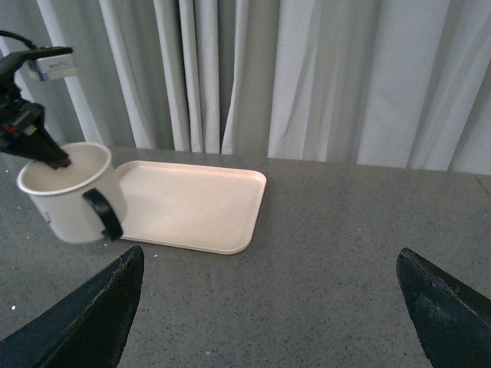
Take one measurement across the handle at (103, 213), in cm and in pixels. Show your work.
Actual size ≈ 6.8 cm
Edges: (91, 189), (116, 239)
Apparent size = sqrt((116 - 91)^2 + (239 - 189)^2) = 56 px
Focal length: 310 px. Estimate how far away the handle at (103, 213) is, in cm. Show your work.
Distance from the camera = focal length * actual size / apparent size = 310 * 6.8 / 56 = 37.6 cm
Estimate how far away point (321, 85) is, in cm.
56.0
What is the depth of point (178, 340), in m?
0.325
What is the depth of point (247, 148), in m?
0.694
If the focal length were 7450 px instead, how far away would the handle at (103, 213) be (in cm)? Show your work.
Distance from the camera = focal length * actual size / apparent size = 7450 * 6.8 / 56 = 904.6 cm
